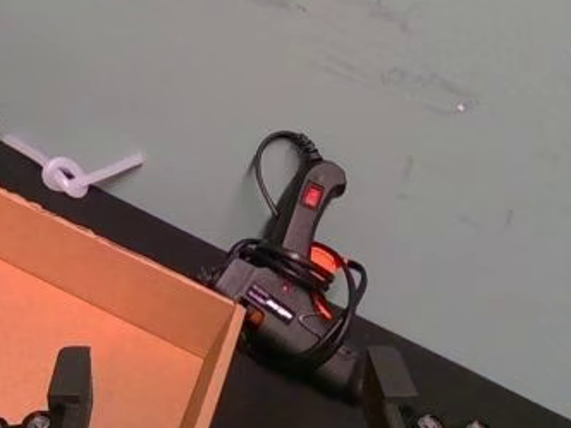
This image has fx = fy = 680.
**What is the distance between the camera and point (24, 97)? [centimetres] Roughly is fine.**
43

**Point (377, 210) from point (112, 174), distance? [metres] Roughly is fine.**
0.17

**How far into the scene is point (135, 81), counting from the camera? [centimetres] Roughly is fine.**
41

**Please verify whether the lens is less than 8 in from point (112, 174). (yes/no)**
no

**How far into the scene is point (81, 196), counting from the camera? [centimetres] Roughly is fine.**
43

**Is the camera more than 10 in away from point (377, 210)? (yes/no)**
yes

